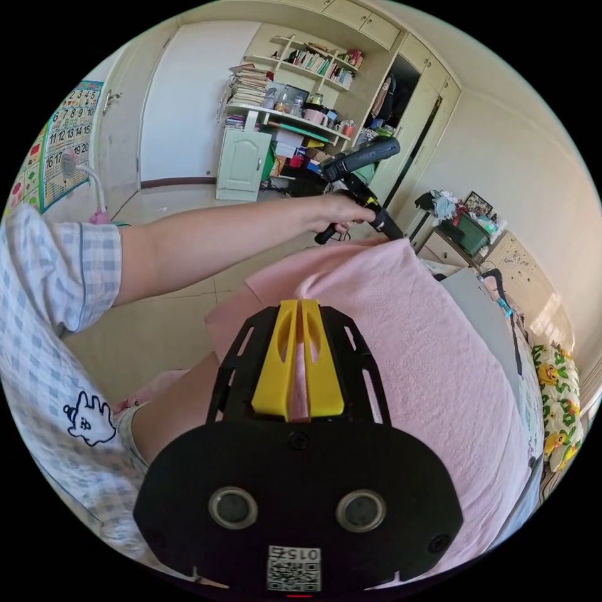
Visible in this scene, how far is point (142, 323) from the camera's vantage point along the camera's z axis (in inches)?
26.61

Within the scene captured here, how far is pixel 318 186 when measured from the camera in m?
1.821

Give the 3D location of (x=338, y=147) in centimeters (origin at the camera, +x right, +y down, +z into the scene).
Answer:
(47.2, -188.5, 159.3)

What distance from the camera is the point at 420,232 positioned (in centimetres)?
184.7

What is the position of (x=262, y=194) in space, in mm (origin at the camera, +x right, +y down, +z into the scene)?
(-477, -1432, 2027)

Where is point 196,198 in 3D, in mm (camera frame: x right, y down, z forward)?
(-1157, -1197, 1592)

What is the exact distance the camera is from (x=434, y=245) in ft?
5.454

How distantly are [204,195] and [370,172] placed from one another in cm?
215.6

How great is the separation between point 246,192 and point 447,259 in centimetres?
239.4

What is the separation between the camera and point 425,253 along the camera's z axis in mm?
1773

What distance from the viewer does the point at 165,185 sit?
1684 mm

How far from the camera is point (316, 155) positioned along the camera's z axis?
1638 millimetres

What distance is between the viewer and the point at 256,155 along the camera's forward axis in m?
1.401

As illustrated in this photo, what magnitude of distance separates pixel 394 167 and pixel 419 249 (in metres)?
1.255

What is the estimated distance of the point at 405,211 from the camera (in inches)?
94.99
